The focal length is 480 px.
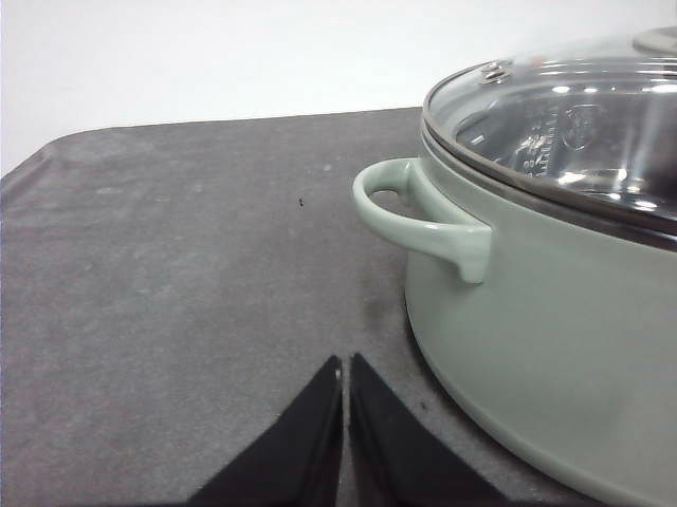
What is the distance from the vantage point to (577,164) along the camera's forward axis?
1.088ft

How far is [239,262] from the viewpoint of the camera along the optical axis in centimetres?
39.1

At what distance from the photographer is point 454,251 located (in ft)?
0.586

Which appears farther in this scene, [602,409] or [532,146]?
[532,146]

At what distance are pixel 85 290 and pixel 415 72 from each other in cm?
52.9

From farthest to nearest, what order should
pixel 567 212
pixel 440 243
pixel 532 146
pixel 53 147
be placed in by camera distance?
pixel 53 147
pixel 532 146
pixel 440 243
pixel 567 212

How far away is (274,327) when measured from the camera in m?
0.322

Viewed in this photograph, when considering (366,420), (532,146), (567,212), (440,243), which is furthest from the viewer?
(532,146)

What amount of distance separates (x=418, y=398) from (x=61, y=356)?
0.226 m

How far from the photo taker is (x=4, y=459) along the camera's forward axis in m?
0.246

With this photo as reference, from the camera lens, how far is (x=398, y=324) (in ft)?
1.047

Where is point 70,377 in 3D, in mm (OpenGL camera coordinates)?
(-170, -76, -292)

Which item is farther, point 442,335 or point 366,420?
point 442,335

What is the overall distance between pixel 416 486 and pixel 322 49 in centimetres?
67.7

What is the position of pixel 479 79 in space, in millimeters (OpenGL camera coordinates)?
(75, 102, -283)

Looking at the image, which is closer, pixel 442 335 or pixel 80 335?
pixel 442 335

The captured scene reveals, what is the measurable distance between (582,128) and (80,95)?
64.3cm

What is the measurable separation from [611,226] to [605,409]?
0.067 meters

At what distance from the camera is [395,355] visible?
295 mm

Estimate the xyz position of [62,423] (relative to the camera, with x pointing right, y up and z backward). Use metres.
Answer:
(-0.158, -0.094, -0.264)

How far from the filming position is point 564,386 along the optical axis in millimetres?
173

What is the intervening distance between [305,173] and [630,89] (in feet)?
1.066

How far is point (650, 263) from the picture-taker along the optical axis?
13.6 centimetres
